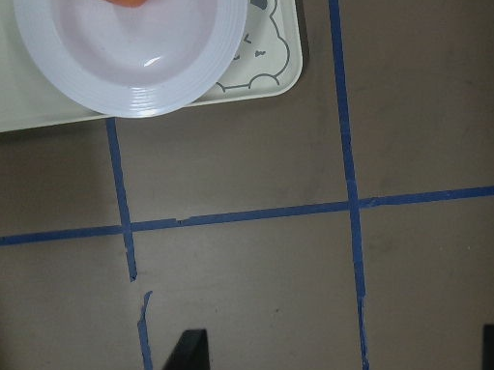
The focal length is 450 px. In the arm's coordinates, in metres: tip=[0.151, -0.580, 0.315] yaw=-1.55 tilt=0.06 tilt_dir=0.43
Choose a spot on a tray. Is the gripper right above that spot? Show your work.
Tray: pixel (267, 68)
Where the gripper would land: (328, 211)
Offset right in the picture ≈ -0.061 m
Offset up in the picture ≈ 0.150 m
Picture right, in the arm's axes = (cos(yaw), sin(yaw)) = (cos(-1.55), sin(-1.55)) = (0.021, -1.000)
Picture up, in the arm's axes = (-sin(yaw), cos(yaw)) = (1.000, 0.021)
Move = offset right × picture right + offset up × picture up = -0.061 × (0.021, -1.000) + 0.150 × (1.000, 0.021) = (0.149, 0.064) m
Goal = tip + move = (0.151, -0.580) + (0.149, 0.064) = (0.300, -0.516) m
Length of the move = √(0.149² + 0.064²) = 0.162 m
Lined up (within 0.02 m)? 0.162 ≥ 0.02, so no
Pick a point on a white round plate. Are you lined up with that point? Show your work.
White round plate: pixel (143, 61)
Where the gripper would land: (328, 211)
Offset right in the picture ≈ -0.189 m
Offset up in the picture ≈ 0.160 m
Picture right, in the arm's axes = (cos(yaw), sin(yaw)) = (cos(-1.55), sin(-1.55)) = (0.021, -1.000)
Picture up, in the arm's axes = (-sin(yaw), cos(yaw)) = (1.000, 0.021)
Move = offset right × picture right + offset up × picture up = -0.189 × (0.021, -1.000) + 0.160 × (1.000, 0.021) = (0.156, 0.192) m
Goal = tip + move = (0.151, -0.580) + (0.156, 0.192) = (0.307, -0.388) m
Length of the move = √(0.156² + 0.192²) = 0.247 m
Lined up (within 0.02 m)? 0.247 ≥ 0.02, so no
